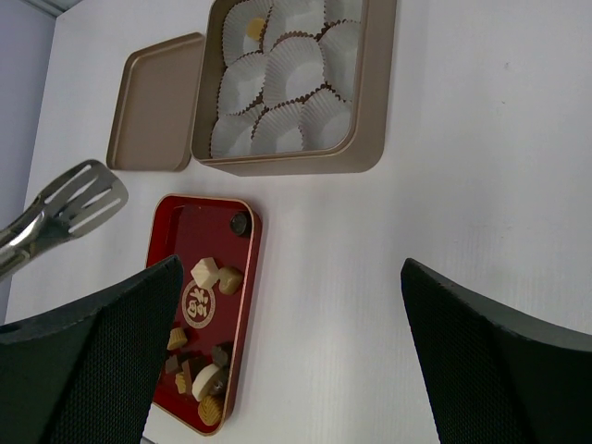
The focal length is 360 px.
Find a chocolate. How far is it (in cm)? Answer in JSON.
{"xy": [223, 351], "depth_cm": 36.3}
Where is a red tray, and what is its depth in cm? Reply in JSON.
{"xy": [191, 226], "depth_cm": 43.6}
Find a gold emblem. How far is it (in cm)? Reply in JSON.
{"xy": [198, 301], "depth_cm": 41.1}
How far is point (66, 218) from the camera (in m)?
0.269
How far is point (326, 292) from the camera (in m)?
0.324
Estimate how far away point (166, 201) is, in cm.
44.3
